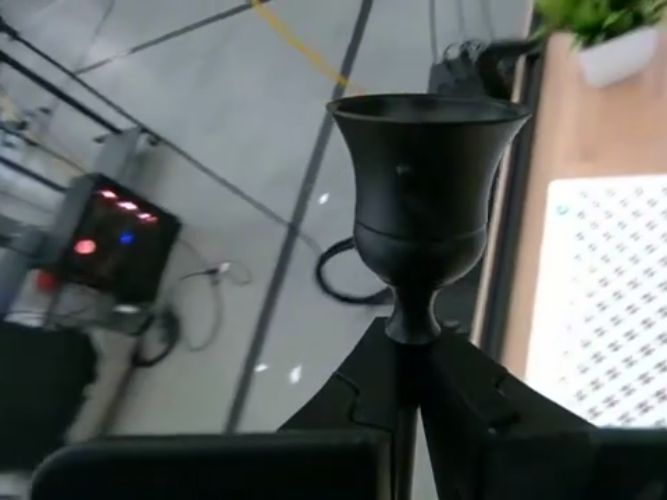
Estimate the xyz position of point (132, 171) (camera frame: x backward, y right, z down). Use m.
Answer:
(-3.057, -1.327, -0.520)

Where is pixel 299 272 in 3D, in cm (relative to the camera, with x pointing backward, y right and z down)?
(-181.9, -13.4, 9.2)

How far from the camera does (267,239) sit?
2010 mm

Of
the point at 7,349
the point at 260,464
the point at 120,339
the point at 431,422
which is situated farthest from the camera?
the point at 120,339

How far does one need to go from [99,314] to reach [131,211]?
1.690 ft

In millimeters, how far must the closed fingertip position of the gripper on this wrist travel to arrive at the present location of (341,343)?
1481

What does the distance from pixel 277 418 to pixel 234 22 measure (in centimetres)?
272.2

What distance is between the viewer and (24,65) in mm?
2634

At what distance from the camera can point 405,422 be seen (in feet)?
0.278

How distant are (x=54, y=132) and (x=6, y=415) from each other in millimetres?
2851

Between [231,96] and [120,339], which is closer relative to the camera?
[120,339]

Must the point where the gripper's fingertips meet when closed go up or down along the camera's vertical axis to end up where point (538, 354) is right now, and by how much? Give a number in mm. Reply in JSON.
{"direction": "down", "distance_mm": 46}

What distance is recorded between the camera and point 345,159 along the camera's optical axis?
195.0cm

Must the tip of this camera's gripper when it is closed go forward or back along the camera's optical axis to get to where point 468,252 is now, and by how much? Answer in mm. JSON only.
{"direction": "back", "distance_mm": 23}

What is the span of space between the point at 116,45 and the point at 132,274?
10.024 ft

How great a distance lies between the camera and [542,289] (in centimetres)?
29.0

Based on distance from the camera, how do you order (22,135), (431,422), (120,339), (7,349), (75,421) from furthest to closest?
(22,135)
(120,339)
(75,421)
(7,349)
(431,422)

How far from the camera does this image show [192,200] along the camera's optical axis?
2.499m

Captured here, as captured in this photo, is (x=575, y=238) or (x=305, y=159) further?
(x=305, y=159)

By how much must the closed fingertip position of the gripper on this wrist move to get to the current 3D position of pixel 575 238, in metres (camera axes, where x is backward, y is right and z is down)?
(-0.183, 0.146, -0.028)

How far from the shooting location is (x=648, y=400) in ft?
0.770

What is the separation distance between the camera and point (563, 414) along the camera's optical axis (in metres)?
0.060

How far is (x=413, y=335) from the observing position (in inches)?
3.56

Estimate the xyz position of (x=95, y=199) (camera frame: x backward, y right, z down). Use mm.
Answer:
(-2112, -1086, -231)

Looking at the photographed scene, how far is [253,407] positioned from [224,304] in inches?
20.04

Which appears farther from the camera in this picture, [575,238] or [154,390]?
[154,390]

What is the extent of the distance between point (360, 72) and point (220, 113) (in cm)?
99.4
